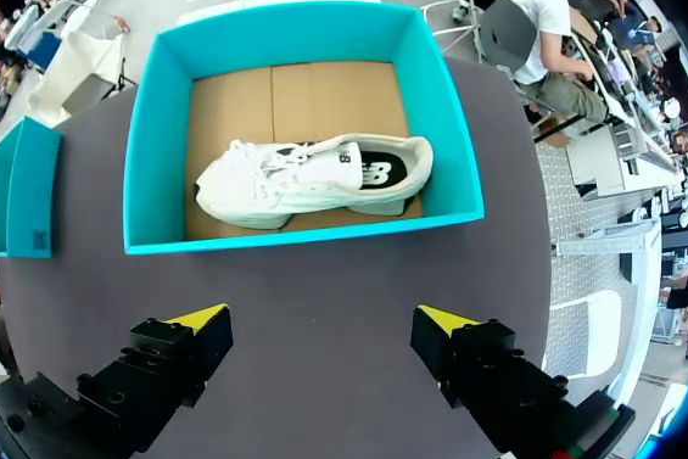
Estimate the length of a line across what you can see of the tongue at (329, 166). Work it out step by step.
Actual span ≈ 6.5 cm
Edges: (298, 166), (361, 166)
Span in pixels = 361 - 298 = 63 px
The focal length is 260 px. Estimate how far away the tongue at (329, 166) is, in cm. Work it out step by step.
Distance from the camera = focal length * actual span / span in pixels = 260 * 6.5 / 63 = 26.8 cm
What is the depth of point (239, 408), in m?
0.32
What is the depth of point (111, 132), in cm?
35.6
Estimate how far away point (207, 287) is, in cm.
33.9
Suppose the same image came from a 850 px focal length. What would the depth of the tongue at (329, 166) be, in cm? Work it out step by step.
Distance from the camera = focal length * actual span / span in pixels = 850 * 6.5 / 63 = 87.7 cm
